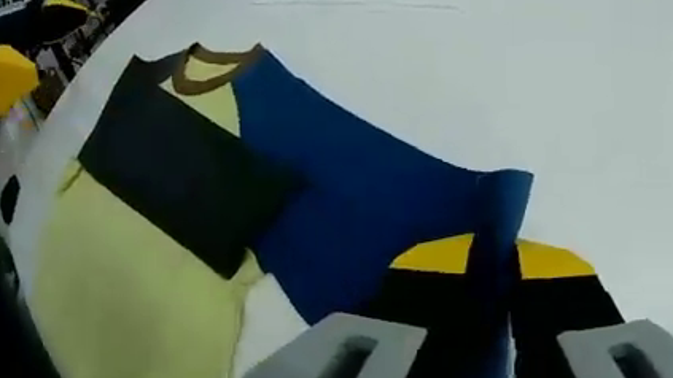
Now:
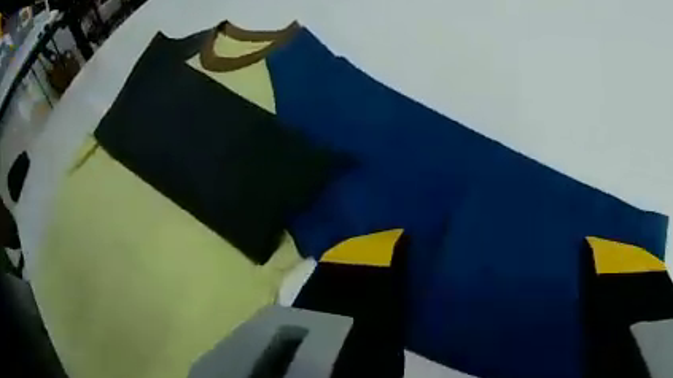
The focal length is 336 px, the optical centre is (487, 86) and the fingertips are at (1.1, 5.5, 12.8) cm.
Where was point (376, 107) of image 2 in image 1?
[332, 128]
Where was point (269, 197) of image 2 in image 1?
[235, 217]
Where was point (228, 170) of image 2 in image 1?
[198, 192]
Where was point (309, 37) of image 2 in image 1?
[271, 59]
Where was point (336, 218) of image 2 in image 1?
[294, 237]
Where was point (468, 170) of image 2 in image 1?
[414, 188]
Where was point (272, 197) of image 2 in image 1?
[238, 217]
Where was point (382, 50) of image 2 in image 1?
[341, 69]
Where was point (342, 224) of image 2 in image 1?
[300, 242]
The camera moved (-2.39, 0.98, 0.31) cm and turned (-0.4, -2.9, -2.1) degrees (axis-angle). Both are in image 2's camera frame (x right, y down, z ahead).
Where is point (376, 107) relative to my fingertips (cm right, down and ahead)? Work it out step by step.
In image 1: (332, 128)
Lens distortion: too large to triangulate
Estimated depth: about 22.0 cm
Right of the camera: about -7.5 cm
Down from the camera: about 1.4 cm
From the fingertips = (right, down, depth) - fingertips = (-7.5, 1.4, 22.0) - (1.1, 5.5, 12.8) = (-8.6, -4.1, 9.2) cm
Between the fingers? no
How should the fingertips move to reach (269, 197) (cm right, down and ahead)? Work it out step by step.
In image 1: (235, 217)
Lens distortion: too large to triangulate
Estimated depth: about 15.6 cm
Right of the camera: about -12.5 cm
Down from the camera: about 6.4 cm
From the fingertips = (right, down, depth) - fingertips = (-12.5, 6.4, 15.6) - (1.1, 5.5, 12.8) = (-13.6, 0.9, 2.8) cm
Between the fingers? no
